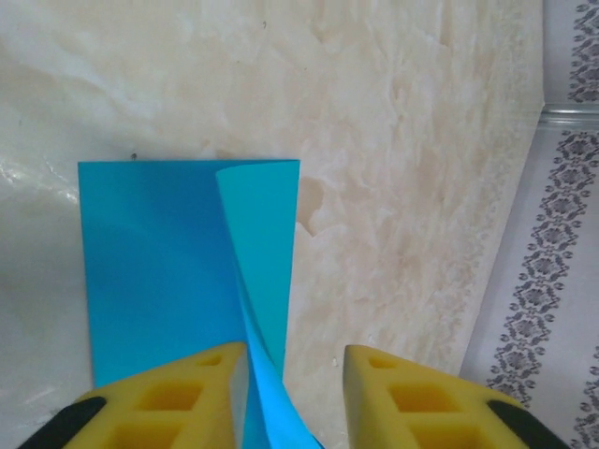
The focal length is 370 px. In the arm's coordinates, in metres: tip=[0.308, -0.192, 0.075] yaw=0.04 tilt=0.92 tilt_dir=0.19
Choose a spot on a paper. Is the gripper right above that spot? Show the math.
Paper: pixel (188, 278)
Spot straight below the gripper: (160, 290)
Offset right in the picture ≈ 0.011 m
Offset up in the picture ≈ 0.001 m
Picture right, in the arm's axes = (cos(yaw), sin(yaw)) = (cos(0.04), sin(0.04)) = (0.999, 0.040)
Picture up, in the arm's axes = (-sin(yaw), cos(yaw)) = (-0.040, 0.999)
Move = offset right × picture right + offset up × picture up = 0.011 × (0.999, 0.040) + 0.001 × (-0.040, 0.999) = (0.011, 0.001) m
New position = tip + move = (0.308, -0.192) + (0.011, 0.001) = (0.319, -0.191) m
Distance to move = √(0.011² + 0.001²) = 0.011 m
Lined up (within 0.02 m)? 0.011 < 0.02, so yes
